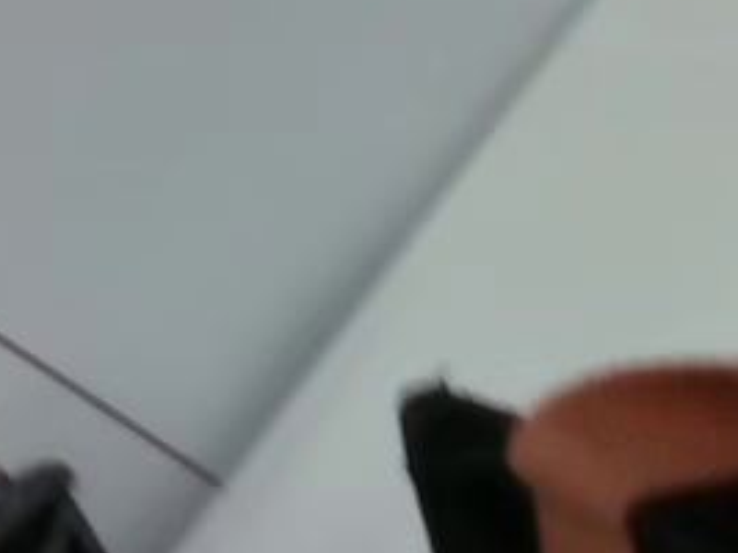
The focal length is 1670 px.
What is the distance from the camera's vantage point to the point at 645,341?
1.965ft

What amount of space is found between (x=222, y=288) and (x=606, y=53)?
0.208 metres

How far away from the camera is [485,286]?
70.1 centimetres

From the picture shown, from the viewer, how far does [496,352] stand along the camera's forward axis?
666mm

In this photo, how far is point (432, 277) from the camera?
2.420 ft

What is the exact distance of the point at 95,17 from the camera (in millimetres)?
724

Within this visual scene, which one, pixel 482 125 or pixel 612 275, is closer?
pixel 612 275

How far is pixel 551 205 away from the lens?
27.59 inches

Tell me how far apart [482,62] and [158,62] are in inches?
6.22

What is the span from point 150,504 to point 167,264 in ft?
0.387

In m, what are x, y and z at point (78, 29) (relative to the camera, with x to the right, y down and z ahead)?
(-0.125, -0.107, 0.723)

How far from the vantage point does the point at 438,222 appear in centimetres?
76.6

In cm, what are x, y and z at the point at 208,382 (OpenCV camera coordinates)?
(-7.5, 5.0, 79.5)

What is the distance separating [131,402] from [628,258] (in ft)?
0.866

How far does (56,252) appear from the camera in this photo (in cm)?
74.9

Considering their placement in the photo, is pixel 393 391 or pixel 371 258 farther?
pixel 371 258

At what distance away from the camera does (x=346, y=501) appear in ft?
2.240

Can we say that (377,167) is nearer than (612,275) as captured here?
No

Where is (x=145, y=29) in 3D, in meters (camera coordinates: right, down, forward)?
(-0.098, -0.109, 0.733)

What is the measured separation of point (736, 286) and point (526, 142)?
0.627 feet

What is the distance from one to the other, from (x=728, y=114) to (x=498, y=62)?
17.9 centimetres
